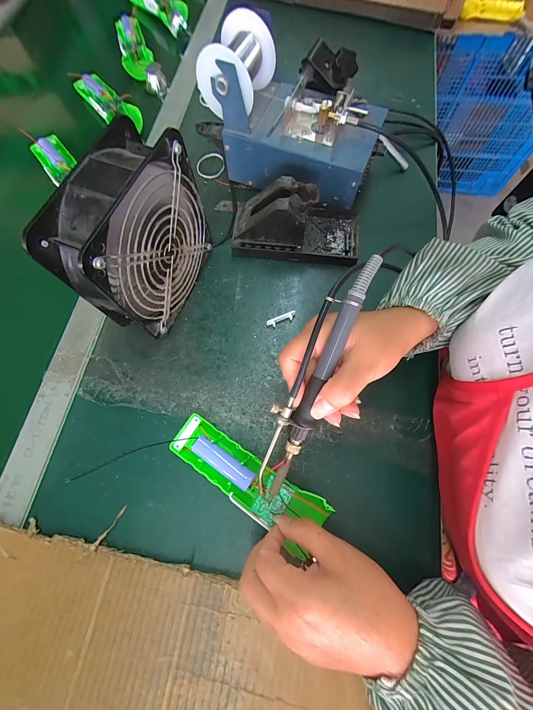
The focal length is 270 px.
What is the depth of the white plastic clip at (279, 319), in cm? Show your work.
Edge pixels: (266, 325), (295, 314)
Physical size parallel to the image plane ≈ 3.7 cm
Size in the image = √((295 - 266)² + (325 - 314)²) = 31 px
Depth = focal length · physical size / size in the image = 270 · 3.7 / 31 = 32.2 cm
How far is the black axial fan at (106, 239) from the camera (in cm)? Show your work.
Edge pixels: (179, 132), (61, 281)
Physical size parallel to the image plane ≈ 19.0 cm
Size in the image = √((179 - 61)² + (281 - 132)²) = 190 px
Depth = focal length · physical size / size in the image = 270 · 19.0 / 190 = 27.0 cm
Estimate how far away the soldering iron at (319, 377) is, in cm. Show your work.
Edge pixels: (377, 253), (260, 493)
Physical size parallel to the image plane ≈ 20.5 cm
Size in the image = √((377 - 260)² + (493 - 253)²) = 267 px
Depth = focal length · physical size / size in the image = 270 · 20.5 / 267 = 20.7 cm
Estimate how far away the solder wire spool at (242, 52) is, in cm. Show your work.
Edge pixels: (264, 14), (206, 105)
Physical size parallel to the image plane ≈ 12.3 cm
Size in the image = √((264 - 206)² + (105 - 14)²) = 108 px
Depth = focal length · physical size / size in the image = 270 · 12.3 / 108 = 30.8 cm
